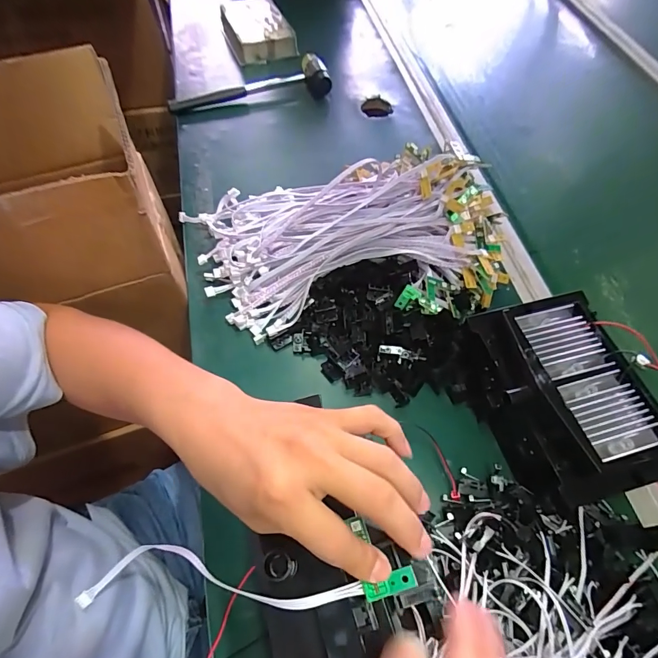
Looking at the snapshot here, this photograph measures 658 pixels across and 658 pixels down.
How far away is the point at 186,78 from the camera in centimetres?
76.1

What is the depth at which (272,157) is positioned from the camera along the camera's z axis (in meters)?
0.65

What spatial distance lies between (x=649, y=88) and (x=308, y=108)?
2.454 feet

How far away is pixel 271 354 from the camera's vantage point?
45.2 centimetres

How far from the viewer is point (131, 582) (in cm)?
37.3

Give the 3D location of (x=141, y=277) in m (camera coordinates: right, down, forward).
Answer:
(-0.199, -0.051, 0.421)

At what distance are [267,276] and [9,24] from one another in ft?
3.16

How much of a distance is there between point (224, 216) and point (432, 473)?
39.2 cm

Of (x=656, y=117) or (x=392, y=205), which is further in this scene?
(x=656, y=117)

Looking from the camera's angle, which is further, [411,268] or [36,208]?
[411,268]

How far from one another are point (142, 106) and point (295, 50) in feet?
1.80

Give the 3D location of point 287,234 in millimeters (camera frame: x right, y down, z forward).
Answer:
(-50, -107, 479)

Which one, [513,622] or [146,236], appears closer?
[513,622]

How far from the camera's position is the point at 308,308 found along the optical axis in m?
0.46

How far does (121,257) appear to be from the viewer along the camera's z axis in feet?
1.31

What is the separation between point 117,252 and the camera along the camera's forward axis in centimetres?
39.4

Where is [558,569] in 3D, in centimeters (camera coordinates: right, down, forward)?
(18.2, 19.2, 30.0)

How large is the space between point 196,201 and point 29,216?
25.4cm

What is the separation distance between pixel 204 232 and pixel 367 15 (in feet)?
2.23

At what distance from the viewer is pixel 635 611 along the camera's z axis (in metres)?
0.28

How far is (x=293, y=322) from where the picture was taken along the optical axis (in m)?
0.45

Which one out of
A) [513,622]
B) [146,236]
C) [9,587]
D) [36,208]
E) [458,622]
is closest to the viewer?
[458,622]

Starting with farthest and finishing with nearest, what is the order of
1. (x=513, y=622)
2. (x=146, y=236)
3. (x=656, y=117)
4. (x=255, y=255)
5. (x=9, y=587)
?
(x=656, y=117)
(x=255, y=255)
(x=146, y=236)
(x=513, y=622)
(x=9, y=587)
